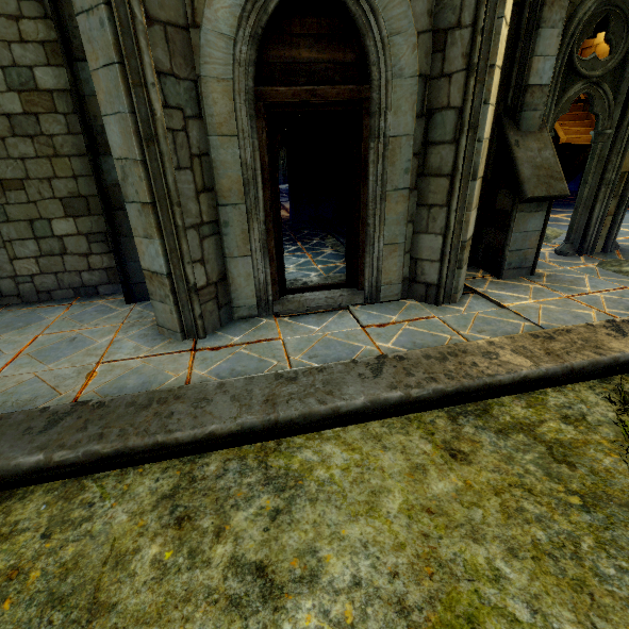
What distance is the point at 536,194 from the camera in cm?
517

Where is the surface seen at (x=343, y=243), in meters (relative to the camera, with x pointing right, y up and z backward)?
(0.69, 1.72, -8.29)

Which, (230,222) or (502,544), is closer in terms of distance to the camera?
(502,544)

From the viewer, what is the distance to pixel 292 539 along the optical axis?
2147 mm

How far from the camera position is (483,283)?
19.0ft

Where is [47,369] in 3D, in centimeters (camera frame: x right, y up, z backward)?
(-313, -65, -389)

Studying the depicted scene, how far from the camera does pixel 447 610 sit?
172cm

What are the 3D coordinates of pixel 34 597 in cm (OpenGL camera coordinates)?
(-164, -165, -193)

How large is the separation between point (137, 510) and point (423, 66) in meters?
5.35

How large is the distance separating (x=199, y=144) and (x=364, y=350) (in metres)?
3.03

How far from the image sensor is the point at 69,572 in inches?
80.8

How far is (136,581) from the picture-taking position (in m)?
1.98

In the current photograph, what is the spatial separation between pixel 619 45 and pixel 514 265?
12.3 feet

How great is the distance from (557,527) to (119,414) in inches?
133

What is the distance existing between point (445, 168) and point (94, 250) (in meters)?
5.71

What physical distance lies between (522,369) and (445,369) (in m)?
0.74

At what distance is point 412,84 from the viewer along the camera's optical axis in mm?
4143

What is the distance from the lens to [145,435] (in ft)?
9.05

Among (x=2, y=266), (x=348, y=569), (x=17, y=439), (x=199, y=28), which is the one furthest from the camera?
(x=2, y=266)

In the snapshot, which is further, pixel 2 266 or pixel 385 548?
pixel 2 266

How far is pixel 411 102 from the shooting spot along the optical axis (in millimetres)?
4224

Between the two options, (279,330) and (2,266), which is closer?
(279,330)

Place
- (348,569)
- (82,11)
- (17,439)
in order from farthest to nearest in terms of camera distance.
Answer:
(82,11) → (17,439) → (348,569)
